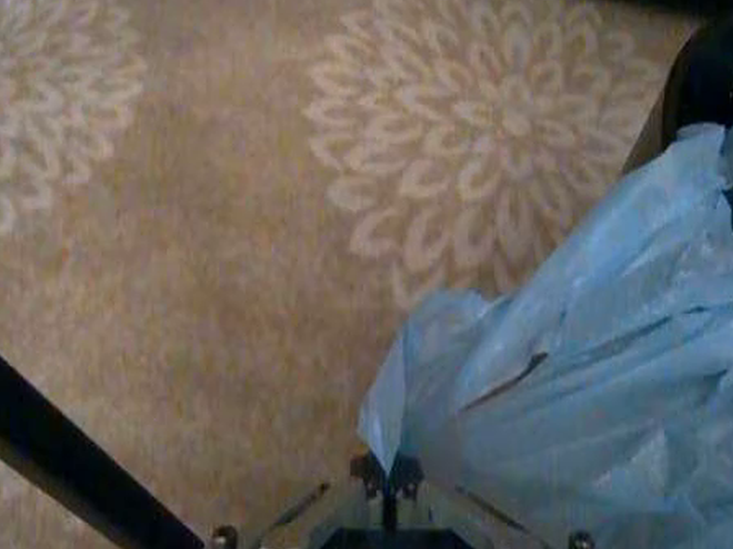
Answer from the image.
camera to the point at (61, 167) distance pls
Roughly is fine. Relative to the camera, the point at (61, 167) sits at a depth of 49cm.
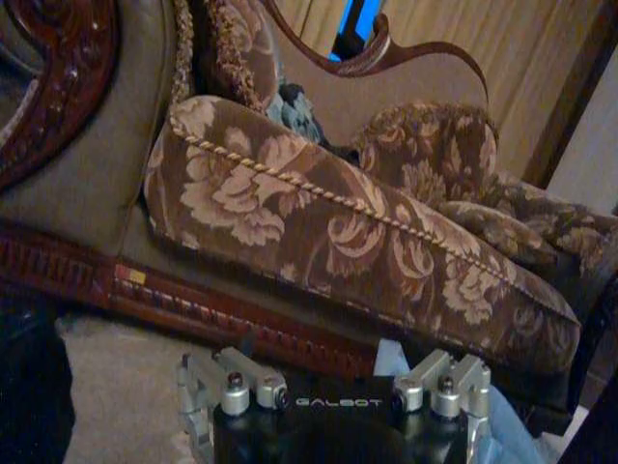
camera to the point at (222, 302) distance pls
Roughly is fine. Relative to the camera, the point at (222, 302) sits at a depth of 71cm.
